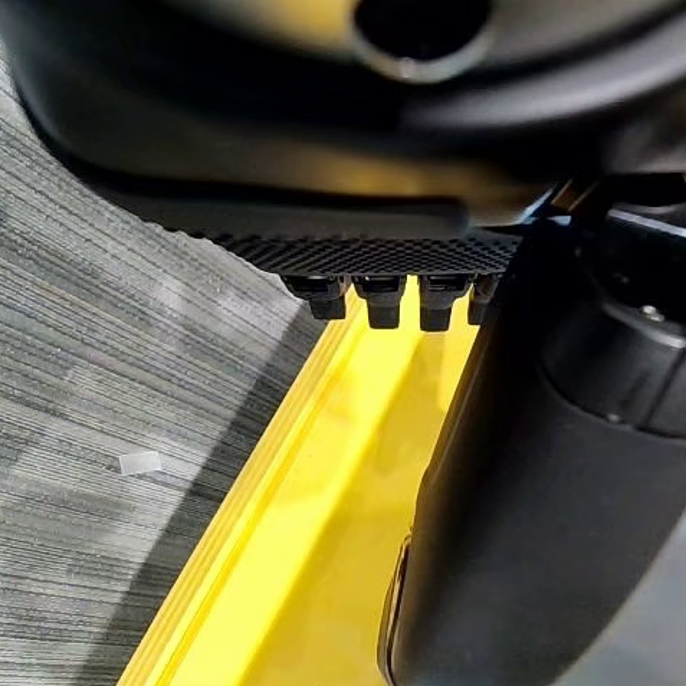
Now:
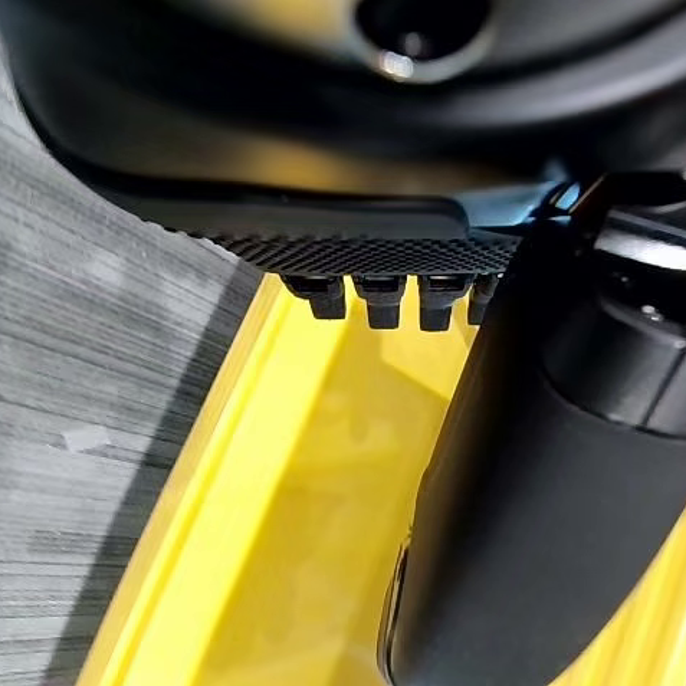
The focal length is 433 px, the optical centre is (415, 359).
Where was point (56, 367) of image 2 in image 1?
[122, 391]
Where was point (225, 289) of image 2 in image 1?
[288, 327]
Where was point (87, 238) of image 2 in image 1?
[166, 270]
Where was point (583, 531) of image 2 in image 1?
on the gripper
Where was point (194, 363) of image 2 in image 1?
[251, 396]
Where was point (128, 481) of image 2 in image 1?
[173, 509]
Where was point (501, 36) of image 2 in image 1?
on the gripper
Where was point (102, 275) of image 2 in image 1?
[175, 306]
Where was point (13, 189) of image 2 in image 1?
[106, 222]
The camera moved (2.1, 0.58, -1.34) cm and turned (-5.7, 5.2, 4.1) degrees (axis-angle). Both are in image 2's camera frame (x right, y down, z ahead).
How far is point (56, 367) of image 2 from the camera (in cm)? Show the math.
In image 1: (122, 391)
Lens distortion: small
With the camera's turn undone = (122, 391) rotated by (5.7, -5.2, -4.1) degrees = (64, 372)
Disparity in x = 64 - 56 = 8 px, too small to triangulate
Depth: about 49.1 cm
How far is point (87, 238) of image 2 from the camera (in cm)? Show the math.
In image 1: (166, 270)
Lens distortion: small
With the camera's turn undone = (166, 270) rotated by (5.7, -5.2, -4.1) degrees = (95, 238)
Disparity in x = 95 - 87 = 8 px, too small to triangulate
Depth: about 49.3 cm
